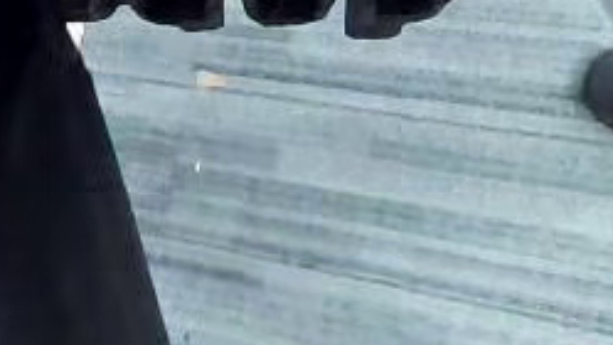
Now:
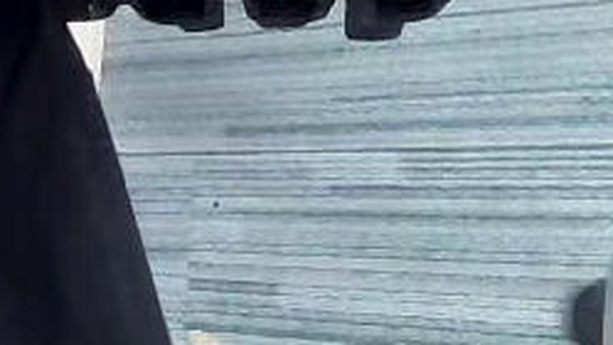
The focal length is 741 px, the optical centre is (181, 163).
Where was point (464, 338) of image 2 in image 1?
[474, 88]
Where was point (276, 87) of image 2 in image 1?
out of view
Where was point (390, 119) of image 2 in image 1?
out of view
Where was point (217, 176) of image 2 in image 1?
out of view
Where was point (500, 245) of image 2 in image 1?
out of view
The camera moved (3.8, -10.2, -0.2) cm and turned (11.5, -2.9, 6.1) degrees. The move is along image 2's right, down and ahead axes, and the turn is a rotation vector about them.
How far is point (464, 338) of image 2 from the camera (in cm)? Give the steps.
In image 1: (474, 88)
Lens distortion: small
With the camera's turn undone = (474, 88) rotated by (-11.5, 2.9, -6.1) degrees = (515, 204)
Parallax in y = 204 − 338 = -134 px
Pixels from centre = 204 − 163 = 41 px
Depth = (focal length × move down − pixels from centre × move ahead) ÷ parallax = (741 × (-10.2) − 41 × (-0.2)) ÷ (-134) = (-7558.2 − (-8.2)) ÷ (-134) = -7550 ÷ (-134) = 56.3 cm
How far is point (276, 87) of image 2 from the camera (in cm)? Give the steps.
In image 1: out of view, so can't triangulate
Estimated depth ≈ 65.2 cm
